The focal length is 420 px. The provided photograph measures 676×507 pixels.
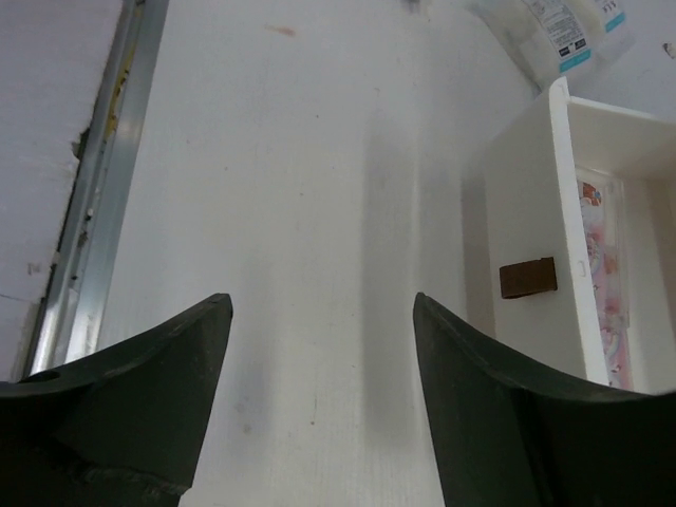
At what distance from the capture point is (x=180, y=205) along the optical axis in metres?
0.323

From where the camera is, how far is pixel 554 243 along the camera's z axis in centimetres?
24.5

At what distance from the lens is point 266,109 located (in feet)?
1.209

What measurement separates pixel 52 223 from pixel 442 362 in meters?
0.297

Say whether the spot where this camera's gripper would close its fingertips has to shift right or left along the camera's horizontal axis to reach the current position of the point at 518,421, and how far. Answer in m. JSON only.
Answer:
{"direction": "right", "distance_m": 0.035}

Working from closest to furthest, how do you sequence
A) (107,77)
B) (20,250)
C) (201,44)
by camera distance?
(20,250), (107,77), (201,44)

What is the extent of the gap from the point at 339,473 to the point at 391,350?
3.96 inches

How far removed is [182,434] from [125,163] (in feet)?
0.907

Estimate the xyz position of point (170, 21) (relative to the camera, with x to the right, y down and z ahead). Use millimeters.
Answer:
(-150, -213, 366)

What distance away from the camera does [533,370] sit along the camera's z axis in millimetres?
82

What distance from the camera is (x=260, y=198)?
344 millimetres

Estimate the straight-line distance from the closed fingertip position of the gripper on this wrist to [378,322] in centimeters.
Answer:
20.1

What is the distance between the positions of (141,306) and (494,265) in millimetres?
257

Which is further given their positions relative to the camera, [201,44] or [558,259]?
[201,44]

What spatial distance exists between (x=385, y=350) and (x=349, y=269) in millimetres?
72

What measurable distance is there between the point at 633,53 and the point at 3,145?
71.3 cm

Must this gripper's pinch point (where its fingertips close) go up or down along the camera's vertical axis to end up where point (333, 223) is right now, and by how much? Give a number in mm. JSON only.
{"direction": "up", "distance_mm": 48}

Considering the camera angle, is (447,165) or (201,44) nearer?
(201,44)

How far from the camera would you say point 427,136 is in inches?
16.20

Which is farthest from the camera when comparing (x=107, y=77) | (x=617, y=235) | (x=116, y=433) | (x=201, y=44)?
(x=201, y=44)

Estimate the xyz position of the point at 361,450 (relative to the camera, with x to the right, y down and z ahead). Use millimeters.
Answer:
(18, 144, 311)

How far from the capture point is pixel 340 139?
0.382 meters

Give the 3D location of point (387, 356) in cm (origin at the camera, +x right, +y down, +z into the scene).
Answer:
(4.0, 7.9, 33.7)

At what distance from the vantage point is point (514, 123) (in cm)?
30.0

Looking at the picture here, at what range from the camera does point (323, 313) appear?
0.332 metres

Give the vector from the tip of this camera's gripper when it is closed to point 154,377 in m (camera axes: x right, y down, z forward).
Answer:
(-0.034, 0.010, -0.058)

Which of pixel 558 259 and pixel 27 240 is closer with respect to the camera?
pixel 558 259
